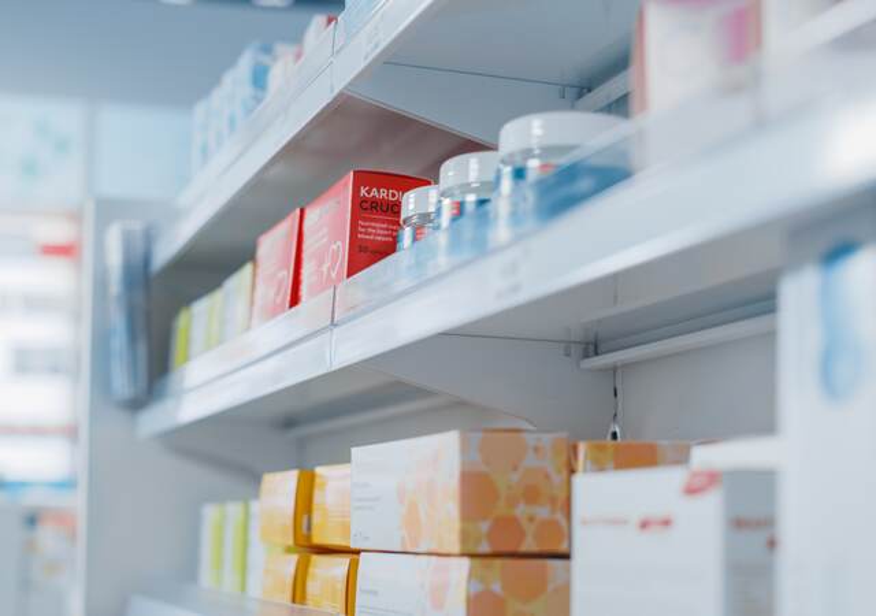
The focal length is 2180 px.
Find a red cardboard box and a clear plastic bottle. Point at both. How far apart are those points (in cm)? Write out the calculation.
Red cardboard box: pixel (351, 227), depth ≈ 141.1 cm
Clear plastic bottle: pixel (537, 159), depth ≈ 107.0 cm
Gap in the image plane ≈ 10.7 cm
Depth gap = 141.1 - 107.0 = 34.1 cm
Distance = sqrt(gap in the image plane^2 + depth gap^2) = sqrt(10.7^2 + 34.1^2) = 35.7 cm
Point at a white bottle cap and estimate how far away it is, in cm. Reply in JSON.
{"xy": [553, 130], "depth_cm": 106.5}
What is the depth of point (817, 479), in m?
0.853
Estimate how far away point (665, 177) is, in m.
0.899
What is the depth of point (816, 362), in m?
0.852
